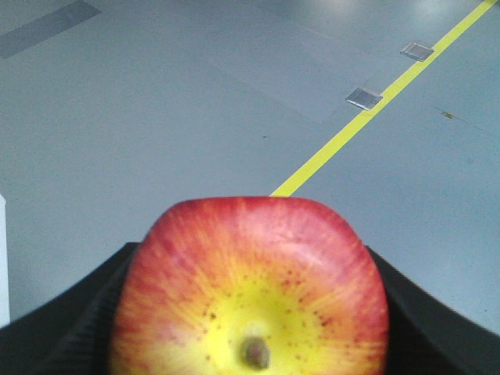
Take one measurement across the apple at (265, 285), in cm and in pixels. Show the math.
Physical size ≈ 6.1 cm
Opposite edges: (123, 285), (383, 285)
Size in the image = 383 − 123 = 260 px
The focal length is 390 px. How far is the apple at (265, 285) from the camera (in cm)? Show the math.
Distance from the camera = focal length × physical size ÷ size in the image = 390 × 6.1 ÷ 260 = 9.2 cm
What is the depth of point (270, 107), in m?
1.66
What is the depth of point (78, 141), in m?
1.58
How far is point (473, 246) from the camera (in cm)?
119.6
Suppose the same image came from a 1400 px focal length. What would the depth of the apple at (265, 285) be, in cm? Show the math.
Distance from the camera = focal length × physical size ÷ size in the image = 1400 × 6.1 ÷ 260 = 32.8 cm
